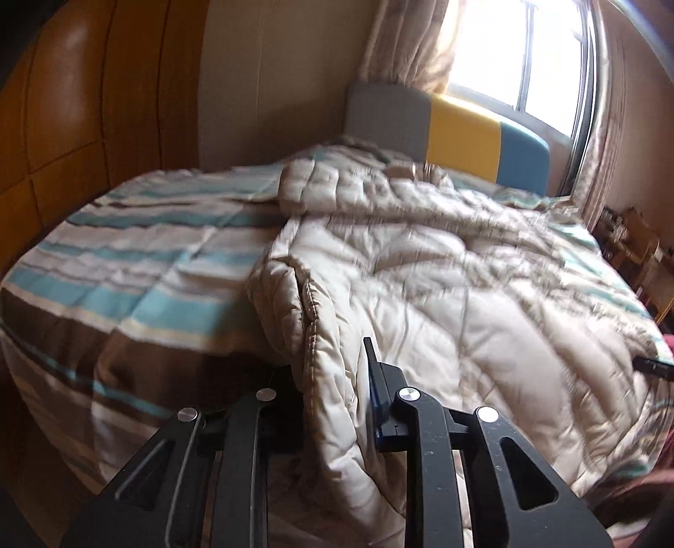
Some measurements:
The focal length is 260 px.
the spot at pixel (554, 248) or the spot at pixel (165, 288) in front = the spot at pixel (165, 288)
the spot at pixel (334, 472) or the spot at pixel (498, 138) in front = the spot at pixel (334, 472)
the spot at pixel (366, 197) or the spot at pixel (133, 264) in front = the spot at pixel (133, 264)
3D distance between the spot at pixel (165, 288) and the spot at pixel (554, 248) = 630 mm
the spot at pixel (328, 224) depth (from camera) = 306 mm
